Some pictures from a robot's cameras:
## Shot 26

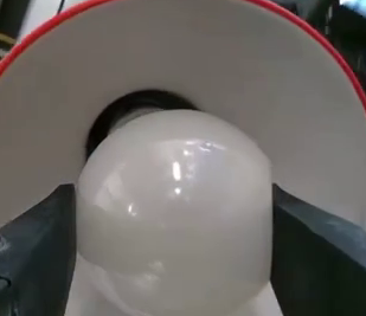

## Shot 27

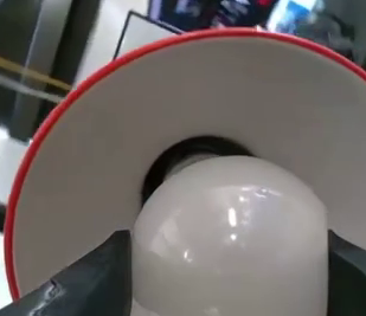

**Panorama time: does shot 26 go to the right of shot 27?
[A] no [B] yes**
[B]

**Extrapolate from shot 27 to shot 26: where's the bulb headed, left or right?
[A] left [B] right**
[A]

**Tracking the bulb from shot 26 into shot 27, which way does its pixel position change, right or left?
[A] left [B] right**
[B]

